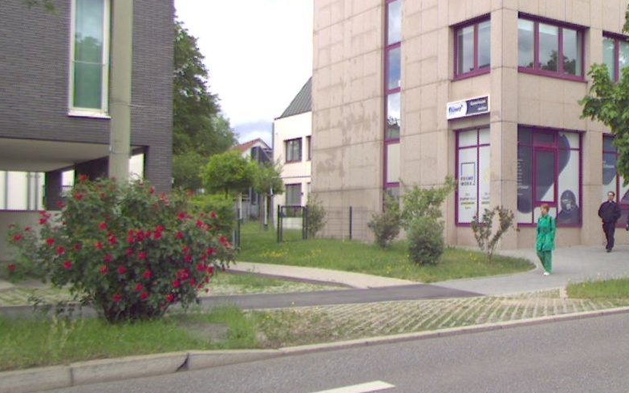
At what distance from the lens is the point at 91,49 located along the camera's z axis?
58.9 ft

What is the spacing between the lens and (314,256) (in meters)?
21.8

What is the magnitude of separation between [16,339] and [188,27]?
179ft

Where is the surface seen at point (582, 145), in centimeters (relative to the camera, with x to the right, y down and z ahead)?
(866, -159, 2490)

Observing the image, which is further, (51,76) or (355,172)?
(355,172)

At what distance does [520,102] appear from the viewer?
920 inches

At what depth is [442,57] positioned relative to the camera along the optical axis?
2558 cm

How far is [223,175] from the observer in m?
33.8

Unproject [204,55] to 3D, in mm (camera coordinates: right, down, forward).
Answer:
(-7811, -9950, 59998)

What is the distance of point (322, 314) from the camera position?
34.0 feet

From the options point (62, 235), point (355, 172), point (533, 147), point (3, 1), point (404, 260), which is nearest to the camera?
point (62, 235)

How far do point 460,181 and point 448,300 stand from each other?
12.8 meters

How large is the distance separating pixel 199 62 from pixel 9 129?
4609 centimetres

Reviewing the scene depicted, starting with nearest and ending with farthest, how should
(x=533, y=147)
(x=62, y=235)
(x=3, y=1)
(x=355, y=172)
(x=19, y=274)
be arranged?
1. (x=19, y=274)
2. (x=62, y=235)
3. (x=3, y=1)
4. (x=533, y=147)
5. (x=355, y=172)

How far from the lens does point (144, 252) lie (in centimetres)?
892

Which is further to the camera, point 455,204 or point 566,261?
point 455,204

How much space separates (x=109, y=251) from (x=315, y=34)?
85.6 feet

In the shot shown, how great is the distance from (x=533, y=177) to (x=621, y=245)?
344 centimetres

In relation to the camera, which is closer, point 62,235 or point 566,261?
point 62,235

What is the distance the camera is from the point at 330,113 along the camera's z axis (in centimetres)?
3227

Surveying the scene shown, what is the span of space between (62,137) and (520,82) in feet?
42.8

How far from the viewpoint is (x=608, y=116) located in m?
14.0

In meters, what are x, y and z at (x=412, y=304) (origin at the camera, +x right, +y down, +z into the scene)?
(1.54, 1.61, 12.28)
